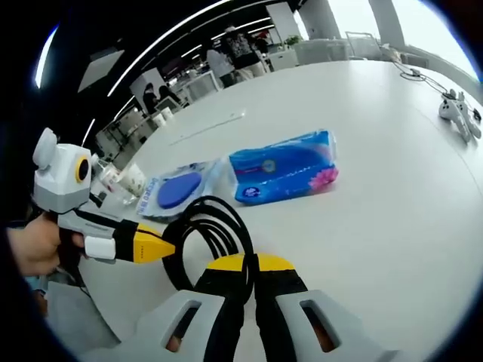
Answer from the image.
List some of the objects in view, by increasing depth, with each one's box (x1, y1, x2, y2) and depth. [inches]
blue tissue pack: [229, 130, 338, 204]; 7.5 in
white blue plastic packet: [137, 159, 222, 222]; 10.6 in
white paper cup: [118, 163, 146, 197]; 11.4 in
white paper cup: [152, 113, 166, 127]; 34.6 in
white paper cup: [161, 107, 174, 120]; 36.7 in

